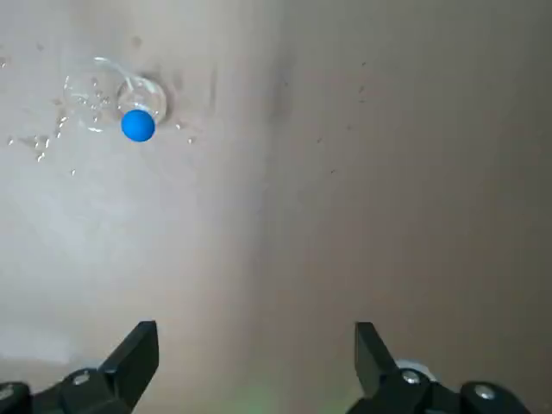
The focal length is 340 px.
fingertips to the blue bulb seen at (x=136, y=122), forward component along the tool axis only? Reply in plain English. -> The blue bulb seen at (x=136, y=122) is 0.205 m ahead.
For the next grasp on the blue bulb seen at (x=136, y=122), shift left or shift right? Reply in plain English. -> Confirmed: left.
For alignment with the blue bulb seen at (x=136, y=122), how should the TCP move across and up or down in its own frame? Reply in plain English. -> The sideways and vertical offset from the gripper's axis to the blue bulb seen at (x=136, y=122) is 0.138 m to the left and 0.121 m up.
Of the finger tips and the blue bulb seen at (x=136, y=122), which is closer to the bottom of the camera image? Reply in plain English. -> The finger tips are closer to the bottom edge than the blue bulb seen at (x=136, y=122).
